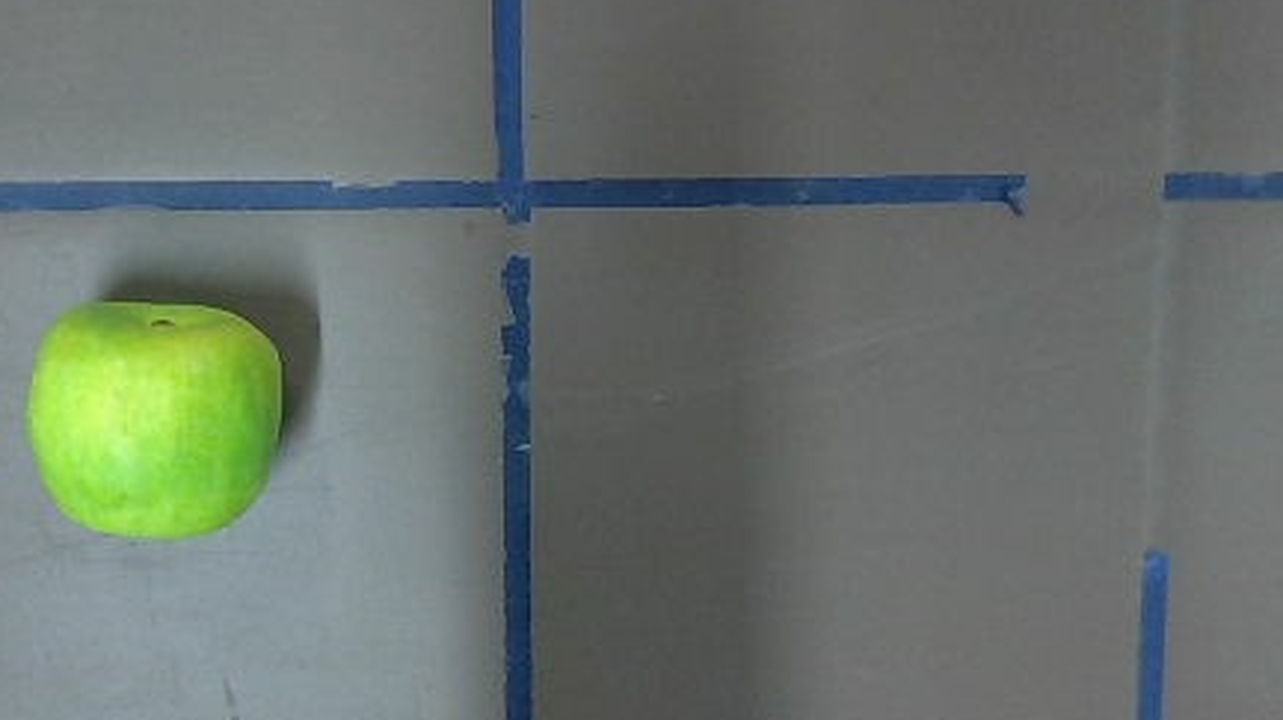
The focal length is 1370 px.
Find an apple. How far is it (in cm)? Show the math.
Pixel: (155, 401)
Opposite edges: (28, 420), (280, 420)
Apparent span = 280 - 28 = 252 px
Real span ≈ 7.6 cm
Distance = focal length · real span / apparent span = 1370 · 7.6 / 252 = 41.3 cm
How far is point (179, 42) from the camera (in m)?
0.470
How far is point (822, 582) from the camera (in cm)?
50.6
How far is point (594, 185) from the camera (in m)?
0.484
